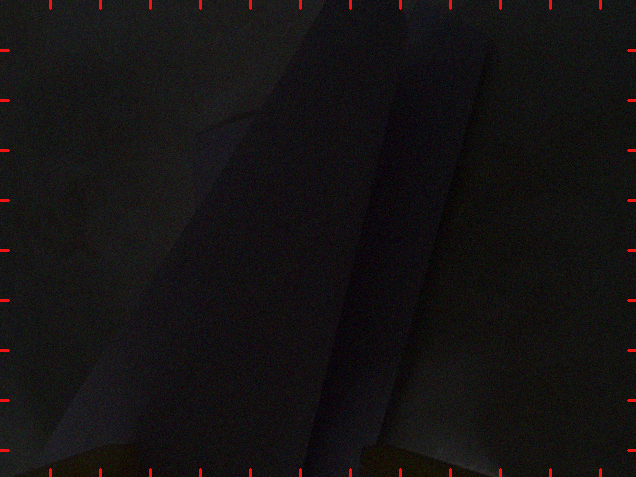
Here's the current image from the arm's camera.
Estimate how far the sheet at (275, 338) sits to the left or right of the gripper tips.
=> Right: 0.004 metres
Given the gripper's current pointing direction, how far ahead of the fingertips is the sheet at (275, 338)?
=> Roughly 0.008 metres
